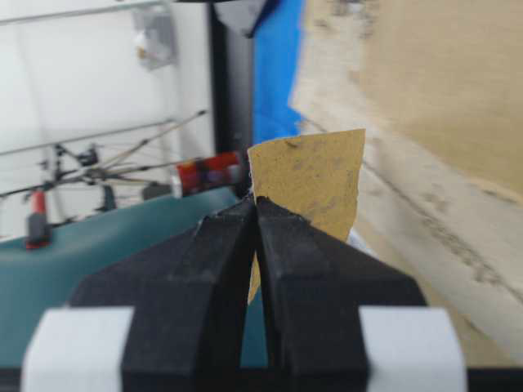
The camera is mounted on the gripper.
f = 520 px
Point 330,348 appears at a camera distance of 6.3 cm.
